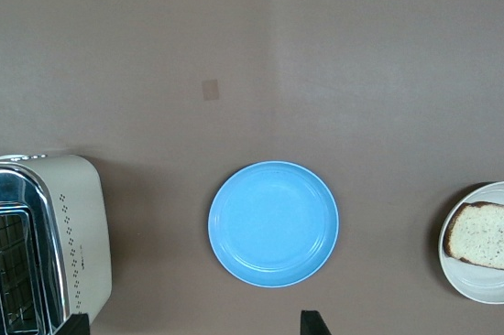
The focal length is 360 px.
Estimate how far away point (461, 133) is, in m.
0.545
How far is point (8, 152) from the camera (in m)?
0.546
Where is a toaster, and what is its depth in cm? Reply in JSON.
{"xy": [35, 208], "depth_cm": 37.4}
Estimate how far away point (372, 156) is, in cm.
55.0
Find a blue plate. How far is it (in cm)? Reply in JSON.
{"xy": [273, 214], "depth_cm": 55.6}
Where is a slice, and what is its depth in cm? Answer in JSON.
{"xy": [476, 239], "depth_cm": 55.2}
